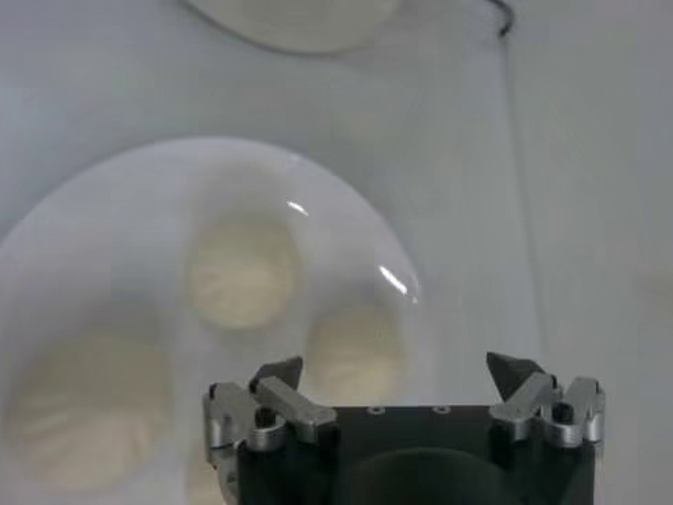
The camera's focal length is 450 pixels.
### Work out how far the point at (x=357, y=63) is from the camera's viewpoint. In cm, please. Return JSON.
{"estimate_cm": 43.8}

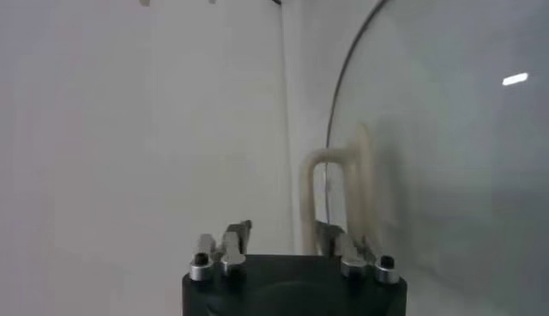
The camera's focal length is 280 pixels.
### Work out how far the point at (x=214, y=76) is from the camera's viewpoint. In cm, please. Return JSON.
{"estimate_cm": 56.6}

